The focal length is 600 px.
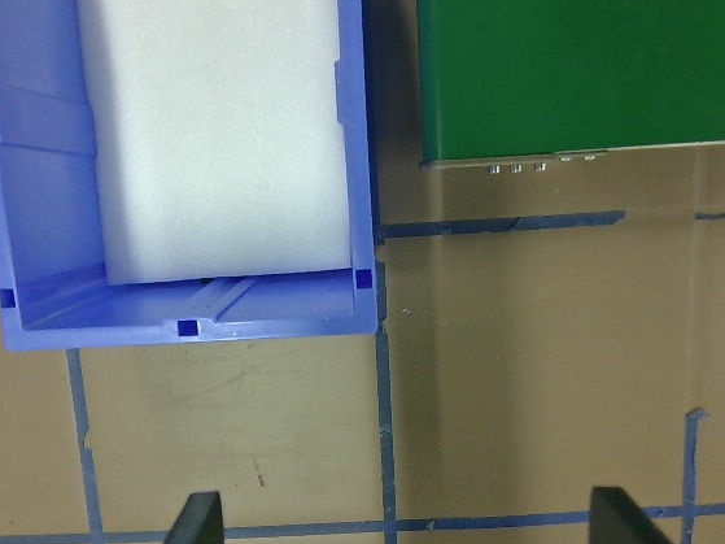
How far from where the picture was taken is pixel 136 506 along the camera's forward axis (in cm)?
48.7

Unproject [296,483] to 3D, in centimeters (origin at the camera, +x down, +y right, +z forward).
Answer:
(17.1, -5.4, 48.2)

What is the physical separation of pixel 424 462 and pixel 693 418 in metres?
0.21

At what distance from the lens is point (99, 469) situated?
0.48m

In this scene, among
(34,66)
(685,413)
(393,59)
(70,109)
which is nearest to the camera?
(34,66)

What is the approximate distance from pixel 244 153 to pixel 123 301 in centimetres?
12.7

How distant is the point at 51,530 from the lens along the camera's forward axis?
491 mm

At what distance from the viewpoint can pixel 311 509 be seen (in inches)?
19.08

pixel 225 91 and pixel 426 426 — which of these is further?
pixel 426 426

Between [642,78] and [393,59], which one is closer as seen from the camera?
[642,78]

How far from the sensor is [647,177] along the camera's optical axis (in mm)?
443

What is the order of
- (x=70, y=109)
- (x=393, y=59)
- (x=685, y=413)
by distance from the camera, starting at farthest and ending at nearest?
(x=685, y=413) → (x=393, y=59) → (x=70, y=109)

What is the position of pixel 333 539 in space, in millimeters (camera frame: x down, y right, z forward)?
(220, -24, 488)

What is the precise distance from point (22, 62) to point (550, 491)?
47.2 centimetres

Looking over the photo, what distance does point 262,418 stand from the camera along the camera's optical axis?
1.555 feet

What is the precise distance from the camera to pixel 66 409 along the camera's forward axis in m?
0.47

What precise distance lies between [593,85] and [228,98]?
233 millimetres

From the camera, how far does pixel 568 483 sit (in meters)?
0.48

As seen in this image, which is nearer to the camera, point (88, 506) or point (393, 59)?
point (393, 59)

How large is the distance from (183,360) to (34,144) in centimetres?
19.5

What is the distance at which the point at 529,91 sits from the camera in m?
0.37

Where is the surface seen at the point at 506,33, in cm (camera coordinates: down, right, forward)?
(-14.2, 8.6, 36.3)

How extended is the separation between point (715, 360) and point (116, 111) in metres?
0.48
